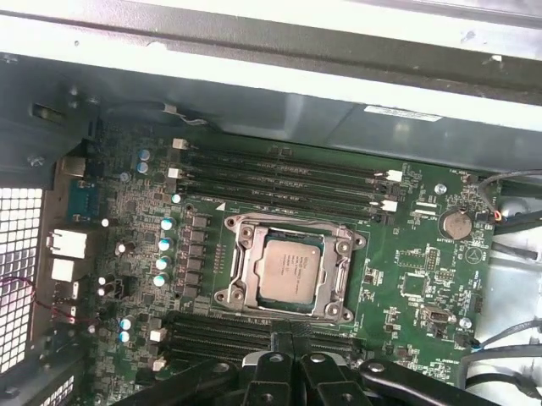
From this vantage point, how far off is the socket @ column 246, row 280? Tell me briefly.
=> That's 24.4 centimeters.
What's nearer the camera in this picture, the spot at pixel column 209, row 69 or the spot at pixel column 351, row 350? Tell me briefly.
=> I'd say the spot at pixel column 209, row 69.
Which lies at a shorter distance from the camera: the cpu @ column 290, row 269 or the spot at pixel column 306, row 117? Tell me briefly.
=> The spot at pixel column 306, row 117 is closer.
